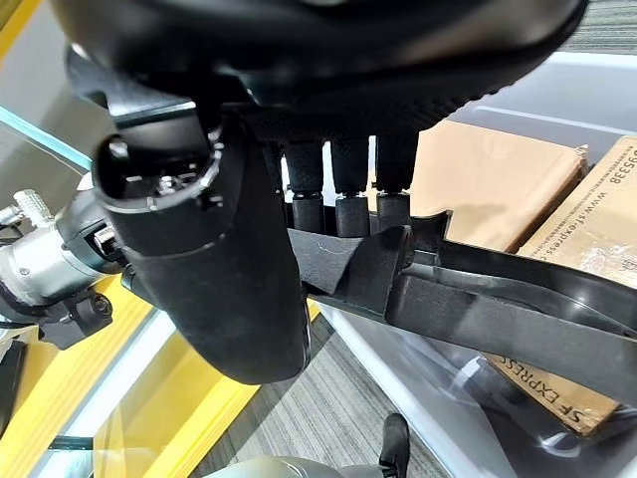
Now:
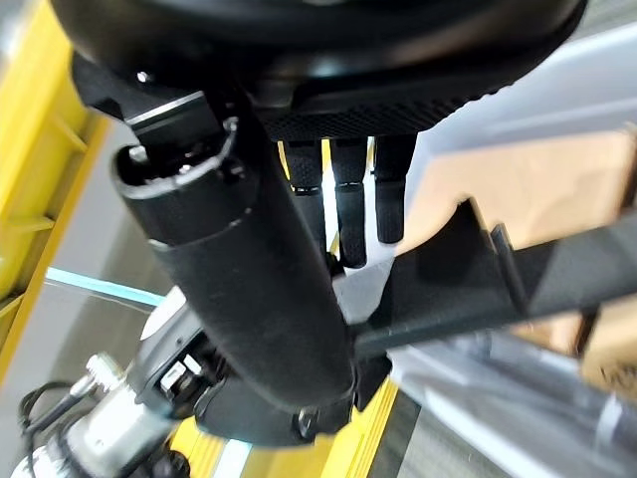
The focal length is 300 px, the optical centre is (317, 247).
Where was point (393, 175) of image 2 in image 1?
moved
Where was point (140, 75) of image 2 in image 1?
moved
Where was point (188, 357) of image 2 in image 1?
hidden
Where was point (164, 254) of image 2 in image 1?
on the gripper
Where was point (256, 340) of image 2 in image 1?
on the gripper
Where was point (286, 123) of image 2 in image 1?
on the gripper
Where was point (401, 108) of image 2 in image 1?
on the gripper
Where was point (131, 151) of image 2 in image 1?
on the gripper
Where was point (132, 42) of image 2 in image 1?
on the gripper
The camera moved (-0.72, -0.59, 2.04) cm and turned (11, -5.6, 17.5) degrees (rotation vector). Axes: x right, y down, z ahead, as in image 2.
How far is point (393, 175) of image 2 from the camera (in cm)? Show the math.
Match in image 1: it moved, so can't triangulate
Depth by eye ≈ 12.9 cm
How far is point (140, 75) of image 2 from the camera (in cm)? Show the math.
Match in image 1: it moved, so can't triangulate
Depth by eye ≈ 4.7 cm
